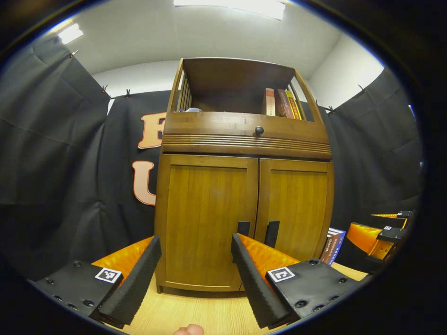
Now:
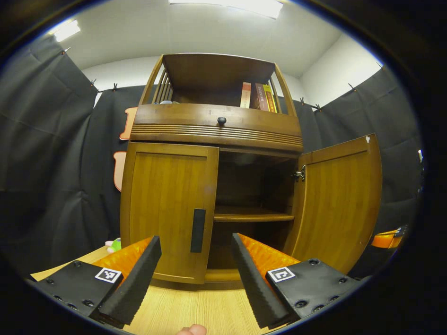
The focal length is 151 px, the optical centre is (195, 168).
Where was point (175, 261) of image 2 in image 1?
[213, 272]
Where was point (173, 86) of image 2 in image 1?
[192, 92]
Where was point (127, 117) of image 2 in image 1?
[144, 125]
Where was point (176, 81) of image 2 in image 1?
[195, 87]
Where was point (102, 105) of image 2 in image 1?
[116, 112]
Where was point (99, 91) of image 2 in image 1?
[111, 98]
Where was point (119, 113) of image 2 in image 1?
[135, 120]
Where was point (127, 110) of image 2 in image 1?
[143, 118]
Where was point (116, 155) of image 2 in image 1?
[135, 164]
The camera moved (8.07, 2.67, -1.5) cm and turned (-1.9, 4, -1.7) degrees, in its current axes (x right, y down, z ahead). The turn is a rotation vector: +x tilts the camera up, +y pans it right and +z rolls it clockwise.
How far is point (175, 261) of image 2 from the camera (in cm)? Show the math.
In image 1: (213, 272)
Lens distortion: too large to triangulate
Estimated depth ~ 38.8 cm
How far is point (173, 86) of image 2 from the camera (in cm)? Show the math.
In image 1: (192, 92)
Lens distortion: too large to triangulate
Estimated depth ~ 83.8 cm
